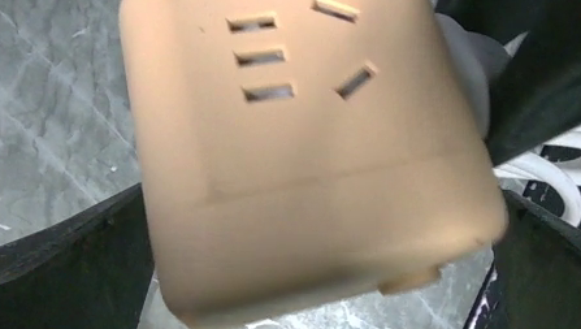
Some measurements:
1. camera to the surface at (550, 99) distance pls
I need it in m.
0.097
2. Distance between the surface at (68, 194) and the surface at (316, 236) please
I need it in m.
0.217
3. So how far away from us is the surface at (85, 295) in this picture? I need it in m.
0.113
